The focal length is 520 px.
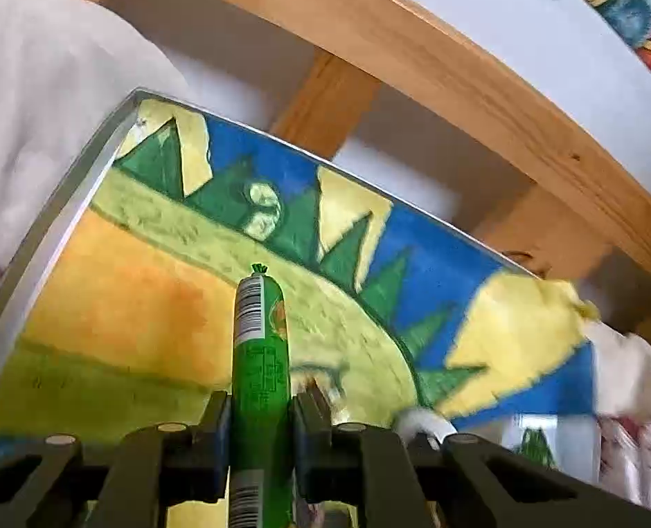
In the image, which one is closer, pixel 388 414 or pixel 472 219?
pixel 388 414

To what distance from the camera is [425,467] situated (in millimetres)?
91

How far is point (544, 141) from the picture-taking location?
345 millimetres

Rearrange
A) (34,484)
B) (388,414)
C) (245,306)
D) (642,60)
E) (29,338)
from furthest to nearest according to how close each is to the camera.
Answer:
(642,60) → (388,414) → (29,338) → (245,306) → (34,484)

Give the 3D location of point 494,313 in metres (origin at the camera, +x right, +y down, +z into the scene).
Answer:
(0.124, 0.035, 0.361)

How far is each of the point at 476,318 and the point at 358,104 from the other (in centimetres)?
16.9

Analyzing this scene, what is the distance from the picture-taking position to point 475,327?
0.351 metres

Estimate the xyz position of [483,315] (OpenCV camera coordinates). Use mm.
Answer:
(114, 36, 358)

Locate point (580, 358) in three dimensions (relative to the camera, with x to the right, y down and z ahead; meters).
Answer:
(0.190, 0.067, 0.342)

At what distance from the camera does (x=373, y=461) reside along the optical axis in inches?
3.43

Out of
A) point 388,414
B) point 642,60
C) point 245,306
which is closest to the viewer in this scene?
point 245,306

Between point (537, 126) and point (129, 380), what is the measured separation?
1.015 ft

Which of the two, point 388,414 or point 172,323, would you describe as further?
point 388,414

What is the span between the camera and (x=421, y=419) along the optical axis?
29.3 cm

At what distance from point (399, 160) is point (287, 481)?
0.291 m

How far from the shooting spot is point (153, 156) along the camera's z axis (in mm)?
292

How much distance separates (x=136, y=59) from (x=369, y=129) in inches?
6.50

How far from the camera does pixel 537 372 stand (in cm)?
35.1

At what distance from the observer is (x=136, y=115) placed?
28.5cm

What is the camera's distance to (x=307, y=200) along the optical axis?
321 millimetres

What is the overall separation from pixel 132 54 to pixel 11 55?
0.245 feet

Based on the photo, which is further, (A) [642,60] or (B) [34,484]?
(A) [642,60]

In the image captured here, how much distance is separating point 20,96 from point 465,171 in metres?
0.308
